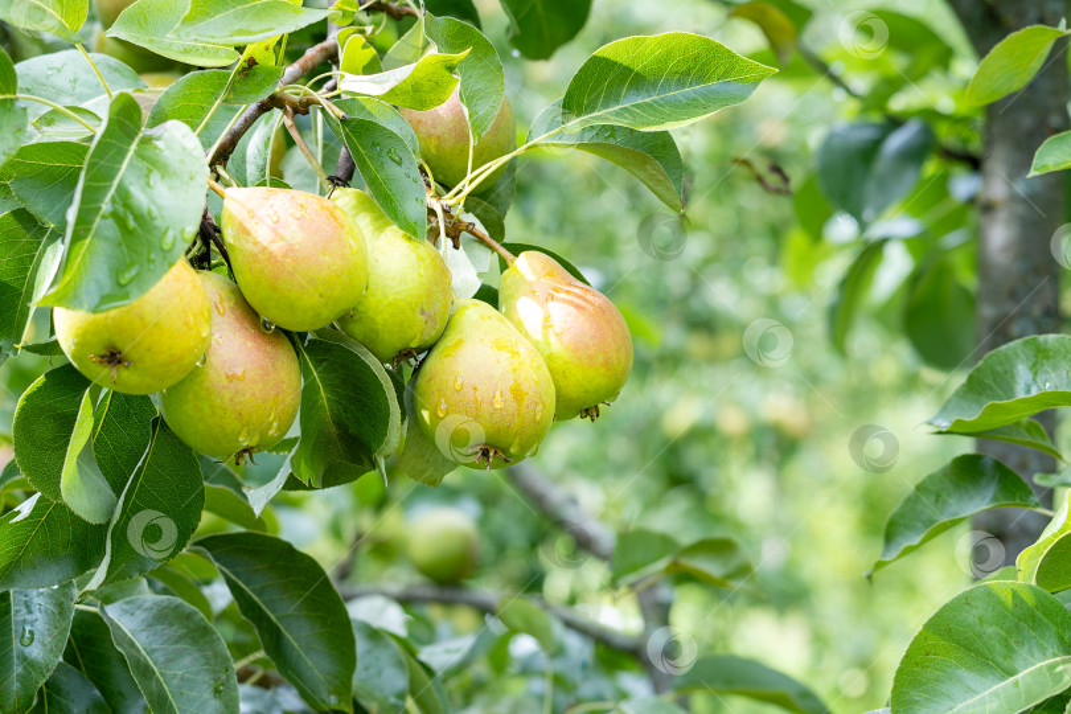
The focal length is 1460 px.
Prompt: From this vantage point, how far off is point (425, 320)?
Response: About 65.4 cm.

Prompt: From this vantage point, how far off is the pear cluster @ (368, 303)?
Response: About 64.6 cm.

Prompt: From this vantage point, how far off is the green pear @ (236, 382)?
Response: About 61.0 cm.

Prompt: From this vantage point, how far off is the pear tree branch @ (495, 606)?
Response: About 141.2 cm.

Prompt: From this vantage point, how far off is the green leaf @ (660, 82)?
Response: About 68.5 cm.

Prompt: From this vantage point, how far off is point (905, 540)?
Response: About 80.6 cm.

